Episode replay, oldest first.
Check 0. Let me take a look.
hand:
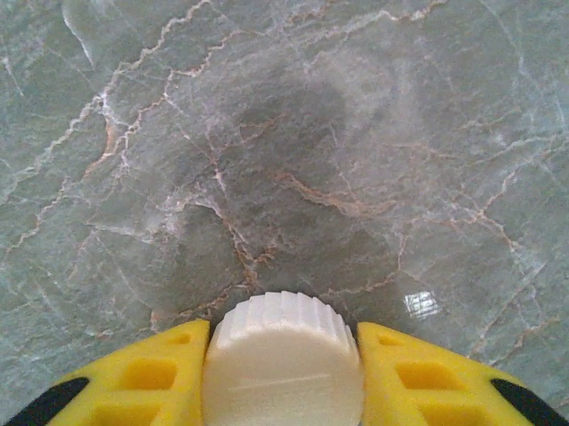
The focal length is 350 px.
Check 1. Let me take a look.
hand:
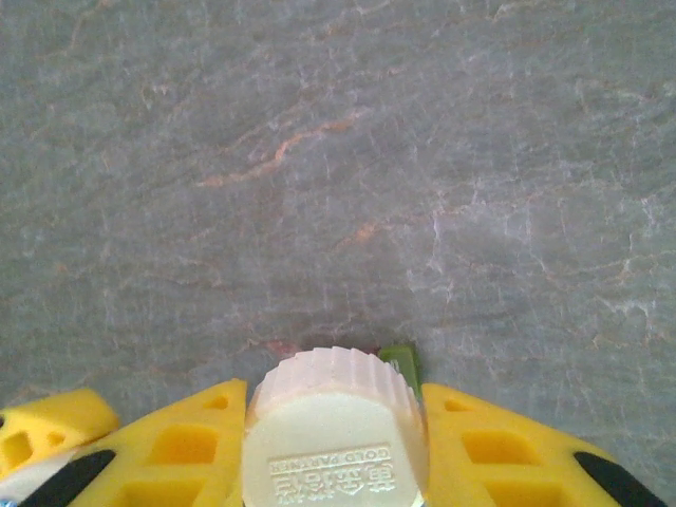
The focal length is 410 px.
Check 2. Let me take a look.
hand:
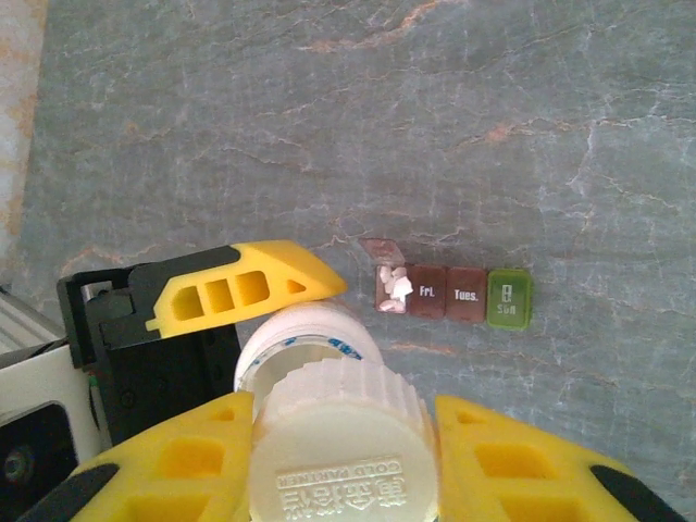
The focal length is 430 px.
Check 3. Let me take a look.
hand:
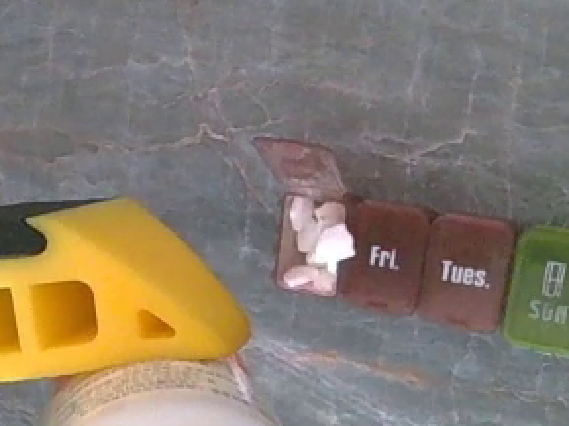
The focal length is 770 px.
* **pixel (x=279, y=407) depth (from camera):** 32.8 cm
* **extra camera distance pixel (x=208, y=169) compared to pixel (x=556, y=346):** 6.5 cm
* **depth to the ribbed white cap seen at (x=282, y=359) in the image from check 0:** 7.8 cm
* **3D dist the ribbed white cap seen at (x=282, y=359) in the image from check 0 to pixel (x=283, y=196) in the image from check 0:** 3.9 cm
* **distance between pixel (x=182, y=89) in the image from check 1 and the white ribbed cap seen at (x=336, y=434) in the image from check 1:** 44.4 cm
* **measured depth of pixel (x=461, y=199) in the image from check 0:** 8.9 cm
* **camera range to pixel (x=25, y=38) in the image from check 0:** 7.9 cm
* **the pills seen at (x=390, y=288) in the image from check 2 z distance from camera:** 32.8 cm
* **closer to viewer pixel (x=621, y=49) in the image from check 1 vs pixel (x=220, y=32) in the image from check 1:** pixel (x=621, y=49) in the image from check 1
